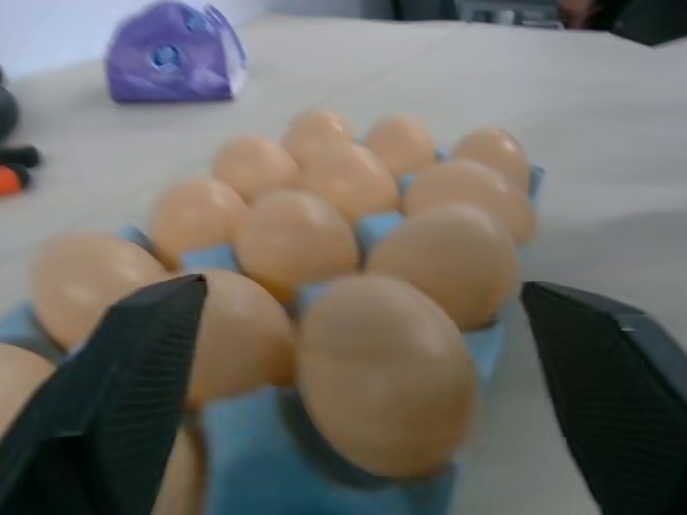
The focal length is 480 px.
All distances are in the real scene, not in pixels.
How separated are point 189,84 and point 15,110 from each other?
149 millimetres

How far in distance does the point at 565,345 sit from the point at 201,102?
466 mm

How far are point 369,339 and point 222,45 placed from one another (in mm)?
422

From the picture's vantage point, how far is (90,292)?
0.141 metres

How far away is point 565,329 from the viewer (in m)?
0.087

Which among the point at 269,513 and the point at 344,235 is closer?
the point at 269,513

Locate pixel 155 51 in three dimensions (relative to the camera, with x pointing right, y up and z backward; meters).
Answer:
(-0.170, 0.187, -0.430)

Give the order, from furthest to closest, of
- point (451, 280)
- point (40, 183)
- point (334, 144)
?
point (40, 183) → point (334, 144) → point (451, 280)

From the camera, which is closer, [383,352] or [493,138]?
[383,352]

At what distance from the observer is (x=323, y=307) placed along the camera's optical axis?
0.119 metres

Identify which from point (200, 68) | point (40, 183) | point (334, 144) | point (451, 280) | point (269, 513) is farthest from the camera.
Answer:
point (200, 68)

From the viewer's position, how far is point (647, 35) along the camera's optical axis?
199 mm

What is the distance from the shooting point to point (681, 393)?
0.203 feet

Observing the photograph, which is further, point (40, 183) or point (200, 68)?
point (200, 68)

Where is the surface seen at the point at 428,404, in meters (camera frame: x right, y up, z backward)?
(0.018, -0.031, -0.102)

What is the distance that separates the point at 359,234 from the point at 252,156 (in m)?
0.066

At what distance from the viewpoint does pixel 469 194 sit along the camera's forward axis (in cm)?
19.1

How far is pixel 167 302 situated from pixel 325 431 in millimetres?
49

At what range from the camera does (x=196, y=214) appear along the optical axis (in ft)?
0.566

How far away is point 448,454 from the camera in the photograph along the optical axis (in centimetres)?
10.6

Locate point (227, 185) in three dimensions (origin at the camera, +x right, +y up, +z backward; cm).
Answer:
(-4.8, 3.0, -19.9)

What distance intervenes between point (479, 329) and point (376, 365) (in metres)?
0.051

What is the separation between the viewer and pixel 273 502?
101 mm
